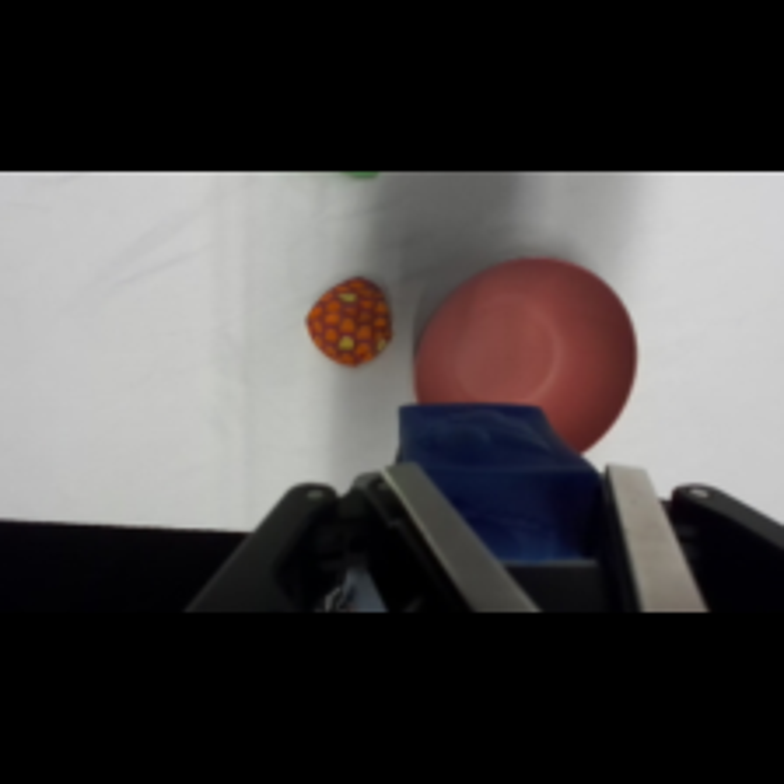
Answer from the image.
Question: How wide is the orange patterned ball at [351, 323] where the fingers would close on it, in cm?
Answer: A grasp on the orange patterned ball at [351, 323] requires a jaw opening of about 6.8 cm.

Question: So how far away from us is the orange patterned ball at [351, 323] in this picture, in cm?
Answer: The depth of the orange patterned ball at [351, 323] is 33.0 cm.

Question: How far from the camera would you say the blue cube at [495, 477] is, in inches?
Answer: The distance from the camera to the blue cube at [495, 477] is 4.6 in.

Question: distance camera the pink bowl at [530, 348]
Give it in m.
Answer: The z-distance from the camera to the pink bowl at [530, 348] is 0.388 m.

